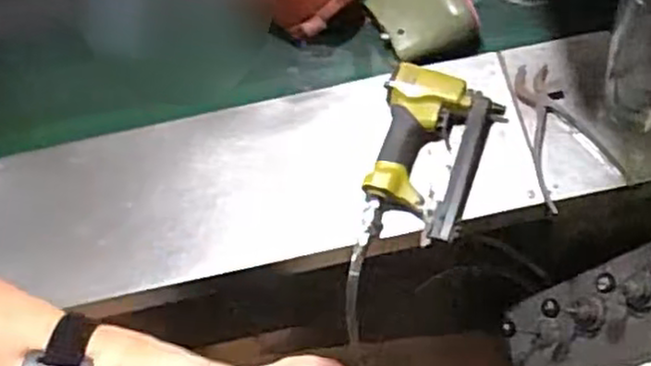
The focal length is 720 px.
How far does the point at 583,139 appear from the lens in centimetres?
83.4

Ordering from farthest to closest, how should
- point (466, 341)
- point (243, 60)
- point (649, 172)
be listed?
1. point (243, 60)
2. point (466, 341)
3. point (649, 172)

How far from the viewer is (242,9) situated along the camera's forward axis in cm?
124.8

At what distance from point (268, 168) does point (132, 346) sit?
45.1 centimetres

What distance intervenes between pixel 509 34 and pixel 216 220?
510mm

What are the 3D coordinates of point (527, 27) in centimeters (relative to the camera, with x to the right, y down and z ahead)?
(29.8, -23.0, 102.8)

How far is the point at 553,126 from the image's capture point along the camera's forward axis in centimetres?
84.7

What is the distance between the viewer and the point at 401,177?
2.612 feet

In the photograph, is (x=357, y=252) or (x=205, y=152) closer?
(x=357, y=252)

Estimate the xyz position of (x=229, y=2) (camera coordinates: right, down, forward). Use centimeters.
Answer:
(-16.1, -31.0, 125.7)

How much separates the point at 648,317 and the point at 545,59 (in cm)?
33.7

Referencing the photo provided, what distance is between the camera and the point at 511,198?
0.81 metres

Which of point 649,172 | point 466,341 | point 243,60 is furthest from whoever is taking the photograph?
point 243,60

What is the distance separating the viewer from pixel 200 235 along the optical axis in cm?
84.4

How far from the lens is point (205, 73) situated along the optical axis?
129.6 centimetres

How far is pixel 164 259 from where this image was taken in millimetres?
828

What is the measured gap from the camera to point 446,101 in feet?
2.76

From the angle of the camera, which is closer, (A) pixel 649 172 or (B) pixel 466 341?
(A) pixel 649 172

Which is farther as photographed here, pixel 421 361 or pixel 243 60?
pixel 243 60

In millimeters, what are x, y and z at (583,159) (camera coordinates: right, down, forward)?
(304, -28, 818)

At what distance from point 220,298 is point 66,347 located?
40.2 cm

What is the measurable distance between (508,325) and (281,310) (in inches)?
10.65
